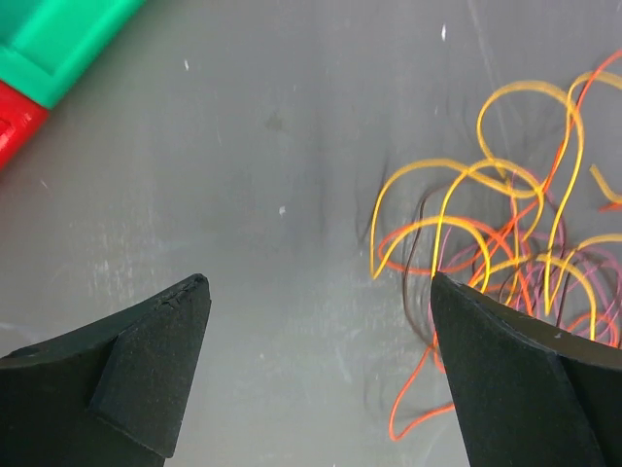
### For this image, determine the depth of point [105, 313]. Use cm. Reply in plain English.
It's about 23.8cm away.

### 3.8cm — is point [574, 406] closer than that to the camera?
no

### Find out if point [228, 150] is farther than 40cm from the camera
no

